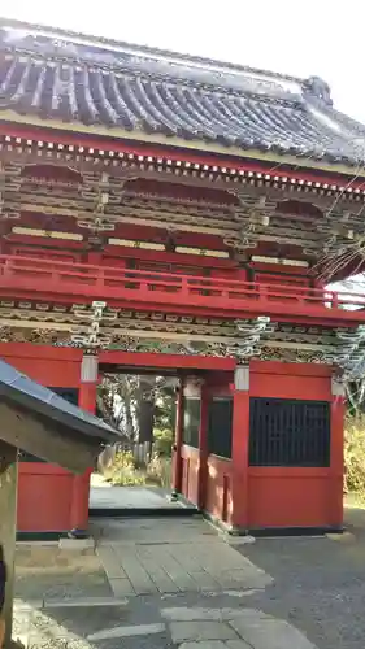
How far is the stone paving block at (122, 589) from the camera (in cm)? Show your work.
Edge pixels: (109, 581), (135, 594)
True size ≈ 38.0 cm
Apparent size = √((135 − 109)² + (594 − 581)²) = 29 px
Focal length ≈ 560 px
Distance from the camera = focal length × true size ÷ apparent size = 560 × 38.0 ÷ 29 = 733.8 cm
